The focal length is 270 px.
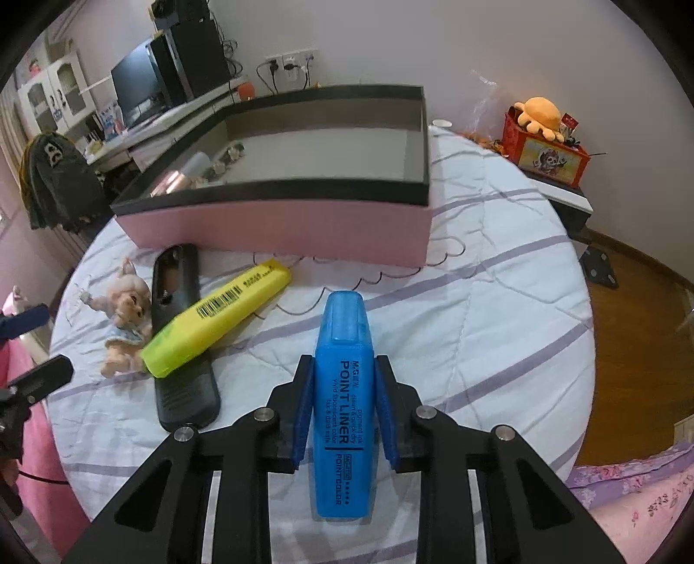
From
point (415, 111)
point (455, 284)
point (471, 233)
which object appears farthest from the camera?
point (415, 111)

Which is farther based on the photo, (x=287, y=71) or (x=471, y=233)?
(x=287, y=71)

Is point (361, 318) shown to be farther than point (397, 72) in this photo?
No

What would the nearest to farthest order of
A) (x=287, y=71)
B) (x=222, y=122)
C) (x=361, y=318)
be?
(x=361, y=318)
(x=222, y=122)
(x=287, y=71)

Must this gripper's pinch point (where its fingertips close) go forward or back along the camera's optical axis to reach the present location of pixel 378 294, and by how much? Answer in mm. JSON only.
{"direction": "forward", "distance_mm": 21}

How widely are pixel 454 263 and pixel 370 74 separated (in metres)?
1.066

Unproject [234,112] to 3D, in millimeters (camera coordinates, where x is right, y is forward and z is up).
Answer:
(-154, 294, 264)

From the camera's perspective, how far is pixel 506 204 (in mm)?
181

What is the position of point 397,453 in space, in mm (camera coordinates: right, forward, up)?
(15, 63, -43)

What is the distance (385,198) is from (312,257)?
0.067 metres

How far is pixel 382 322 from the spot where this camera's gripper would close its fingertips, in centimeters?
3.2

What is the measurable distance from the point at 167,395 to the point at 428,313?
0.154 metres

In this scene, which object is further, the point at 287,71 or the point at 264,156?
the point at 287,71

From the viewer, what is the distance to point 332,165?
0.234 metres

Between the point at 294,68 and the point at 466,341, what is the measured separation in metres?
1.225

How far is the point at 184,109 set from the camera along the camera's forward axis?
65.1cm

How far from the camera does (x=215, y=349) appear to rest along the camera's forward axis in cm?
14.3

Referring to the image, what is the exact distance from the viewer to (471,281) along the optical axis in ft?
0.480

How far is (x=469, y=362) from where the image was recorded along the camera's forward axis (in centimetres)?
12.1

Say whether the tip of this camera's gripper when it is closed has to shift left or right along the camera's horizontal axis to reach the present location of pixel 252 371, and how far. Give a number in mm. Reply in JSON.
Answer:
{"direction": "left", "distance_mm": 49}

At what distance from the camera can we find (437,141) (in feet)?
0.814

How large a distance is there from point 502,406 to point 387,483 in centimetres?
6.5

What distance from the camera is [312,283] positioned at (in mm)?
161

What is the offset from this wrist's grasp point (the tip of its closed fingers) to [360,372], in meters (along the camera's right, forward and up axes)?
(0.006, -0.027, 0.007)

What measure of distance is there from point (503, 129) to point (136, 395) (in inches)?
48.81

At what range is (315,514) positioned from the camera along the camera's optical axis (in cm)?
8.9

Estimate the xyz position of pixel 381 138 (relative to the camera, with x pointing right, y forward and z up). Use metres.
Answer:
(0.043, 0.258, 0.176)
